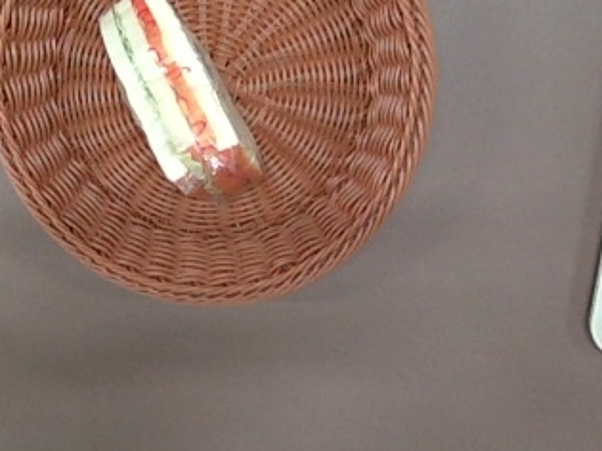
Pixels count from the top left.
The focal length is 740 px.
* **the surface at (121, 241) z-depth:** 21 in
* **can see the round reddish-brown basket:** yes
